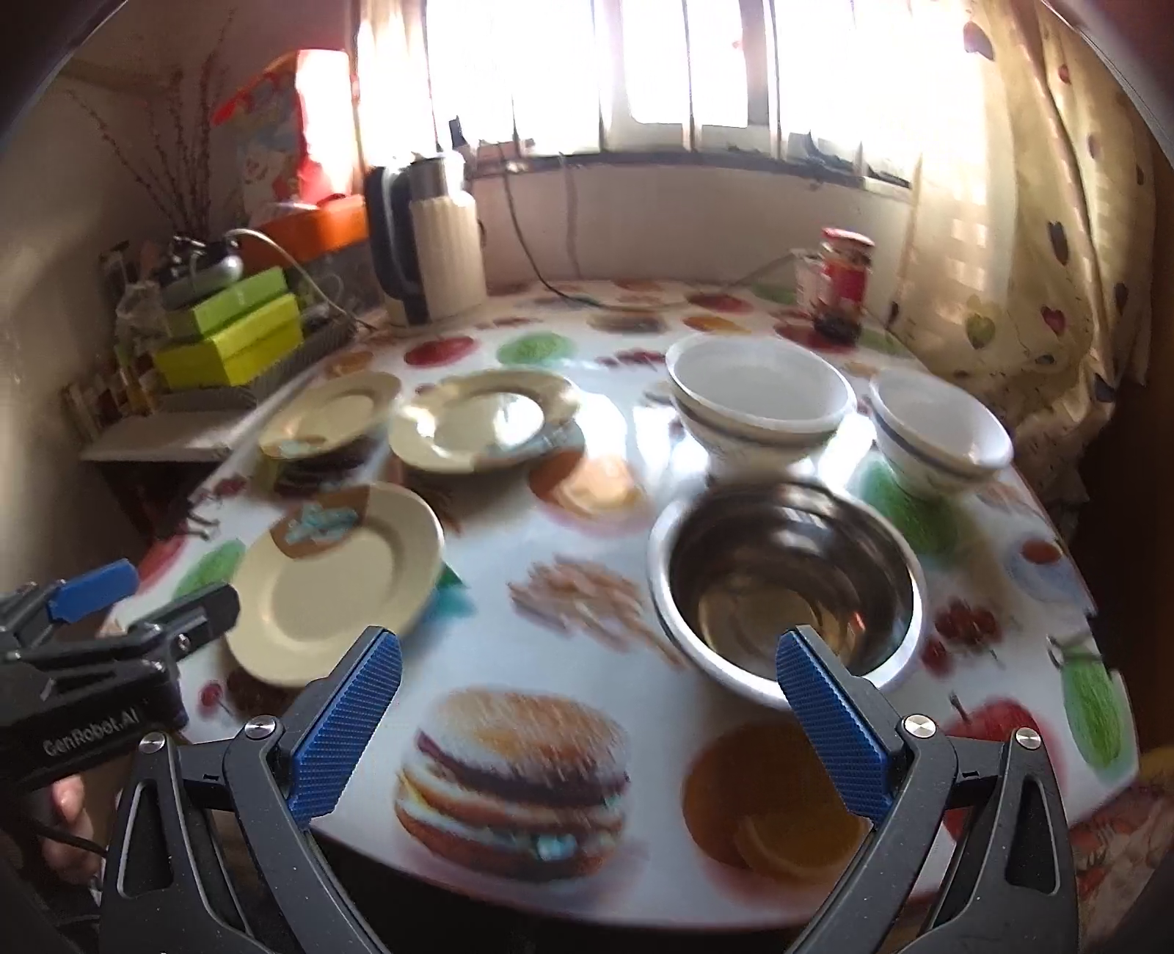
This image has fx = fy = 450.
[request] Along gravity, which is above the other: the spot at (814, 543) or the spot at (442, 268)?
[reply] It's the spot at (442, 268).
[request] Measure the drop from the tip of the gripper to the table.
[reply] The tips are 0.066m up.
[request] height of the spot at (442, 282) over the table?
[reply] Its height is 0.066m.
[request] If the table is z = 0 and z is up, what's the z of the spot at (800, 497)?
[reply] Its height is 0.036m.
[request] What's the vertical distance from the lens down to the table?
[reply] It's 0.179m up.
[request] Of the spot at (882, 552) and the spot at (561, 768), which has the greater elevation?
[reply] The spot at (882, 552) is higher.
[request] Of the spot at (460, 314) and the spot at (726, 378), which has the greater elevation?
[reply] The spot at (726, 378) is higher.
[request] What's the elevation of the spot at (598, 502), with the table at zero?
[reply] It's 0.000m up.
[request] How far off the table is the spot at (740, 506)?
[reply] Its height is 0.032m.
